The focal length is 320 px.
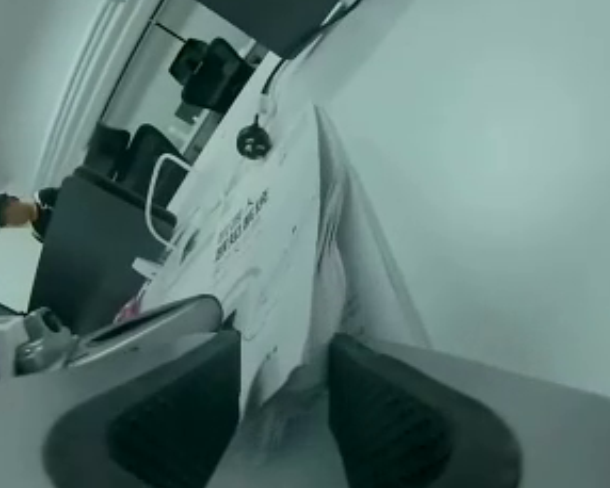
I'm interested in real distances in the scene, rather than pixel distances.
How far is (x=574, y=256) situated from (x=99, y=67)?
11.915 feet

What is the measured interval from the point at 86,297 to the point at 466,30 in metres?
0.874

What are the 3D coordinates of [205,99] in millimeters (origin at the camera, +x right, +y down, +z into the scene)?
(-701, -1004, 2029)

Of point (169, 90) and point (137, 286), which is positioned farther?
point (169, 90)

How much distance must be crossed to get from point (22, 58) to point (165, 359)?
3.888 meters

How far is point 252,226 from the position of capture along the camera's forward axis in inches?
9.82

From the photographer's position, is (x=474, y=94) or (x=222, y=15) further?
(x=222, y=15)

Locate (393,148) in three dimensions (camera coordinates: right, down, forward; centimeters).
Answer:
(5.3, -5.5, 17.9)

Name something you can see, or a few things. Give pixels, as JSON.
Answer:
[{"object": "book", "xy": [261, 235]}]

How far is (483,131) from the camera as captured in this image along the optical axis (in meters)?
0.129

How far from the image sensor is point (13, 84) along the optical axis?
90.44 inches

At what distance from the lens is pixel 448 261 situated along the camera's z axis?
0.122 metres

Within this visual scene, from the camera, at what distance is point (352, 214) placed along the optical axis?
160 millimetres

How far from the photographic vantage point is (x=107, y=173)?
126.5 cm

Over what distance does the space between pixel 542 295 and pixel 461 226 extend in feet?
0.141

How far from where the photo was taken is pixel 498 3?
0.463 ft

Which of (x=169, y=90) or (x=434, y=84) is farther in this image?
(x=169, y=90)

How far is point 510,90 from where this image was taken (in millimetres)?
121
